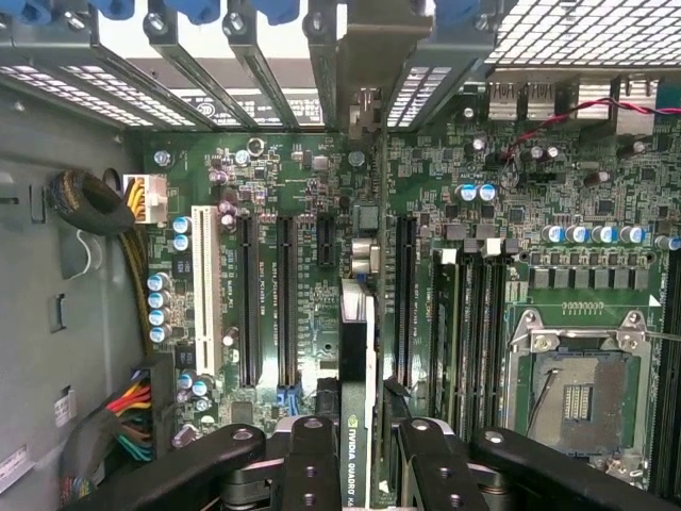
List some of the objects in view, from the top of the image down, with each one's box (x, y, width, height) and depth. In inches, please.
1. green motherboard: [145, 119, 536, 368], 8.7 in
2. silver capacitor: [209, 170, 19, 15], 8.1 in
3. multicolored wire bundle: [126, 178, 19, 42], 7.5 in
4. white PCI slot: [192, 207, 30, 169], 8.1 in
5. black PCI express slot: [316, 213, 19, 54], 8.3 in
6. black PCI express slot: [237, 216, 26, 172], 8.7 in
7. black PCI express slot: [277, 216, 21, 172], 8.3 in
8. black memory slot: [394, 216, 23, 173], 8.4 in
9. black memory slot: [649, 252, 32, 252], 9.0 in
10. black memory slot: [466, 257, 23, 177], 8.7 in
11. black memory slot: [479, 258, 27, 170], 8.8 in
12. black memory slot: [450, 262, 22, 178], 8.9 in
13. silver capacitor: [222, 327, 16, 20], 8.6 in
14. multicolored wire bundle: [106, 373, 46, 89], 7.7 in
15. silver capacitor: [192, 375, 22, 22], 8.7 in
16. silver capacitor: [195, 397, 17, 15], 8.9 in
17. silver capacitor: [171, 424, 28, 25], 9.0 in

